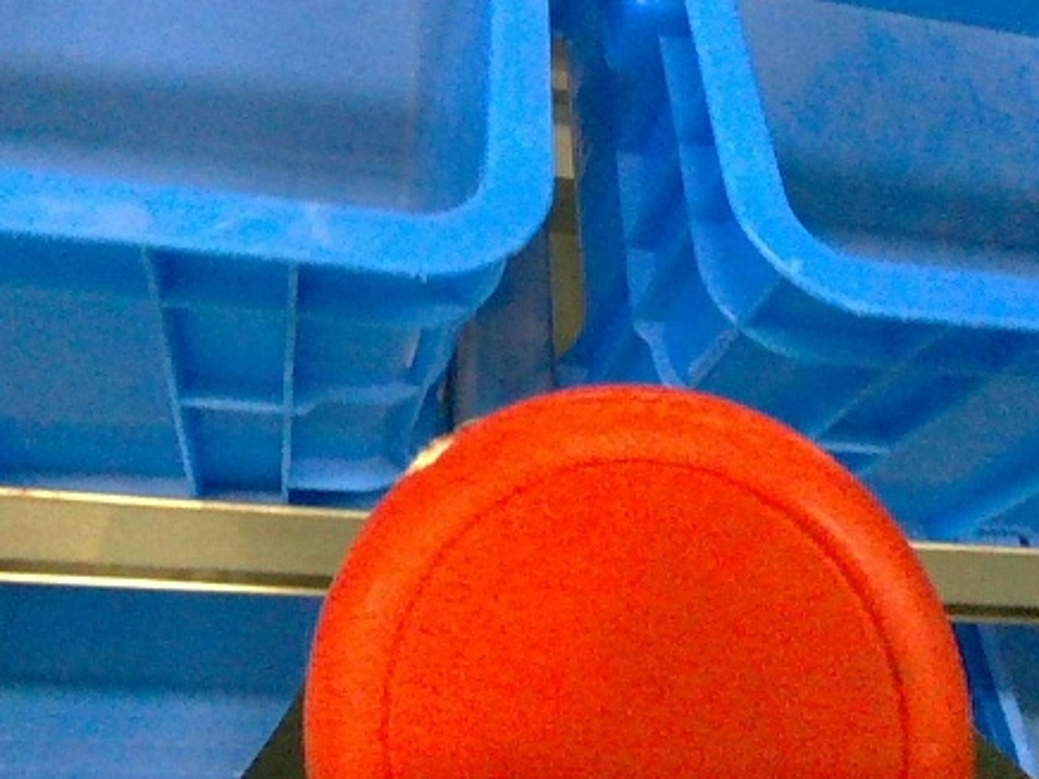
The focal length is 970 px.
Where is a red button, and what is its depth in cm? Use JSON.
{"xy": [639, 639], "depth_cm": 6.3}
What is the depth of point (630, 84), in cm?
29.1
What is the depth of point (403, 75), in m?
0.427
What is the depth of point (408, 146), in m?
0.407
